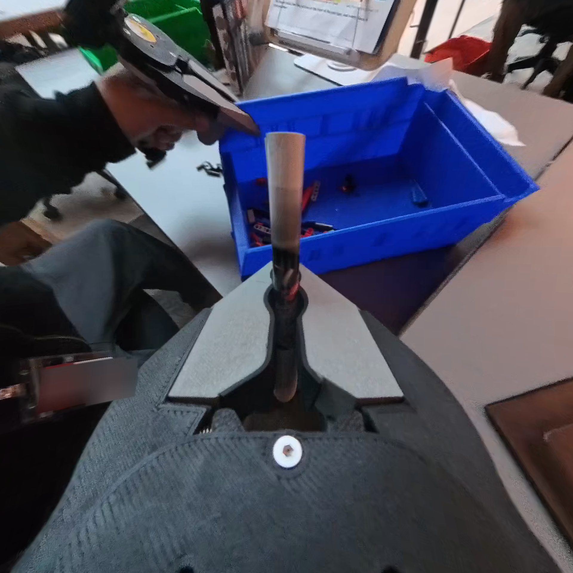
the bin at (450, 149) range from camera (cm) ... 29
point (215, 119) distance from viewpoint (cm) ... 28
range the bin at (450, 149) to point (215, 119) (cm) ... 28
point (239, 69) range from camera (cm) ... 53
point (149, 354) depth value (cm) ... 46
3D dist point (161, 66) to point (24, 496) (cm) ... 46
line length point (239, 69) to point (149, 354) (cm) ... 63
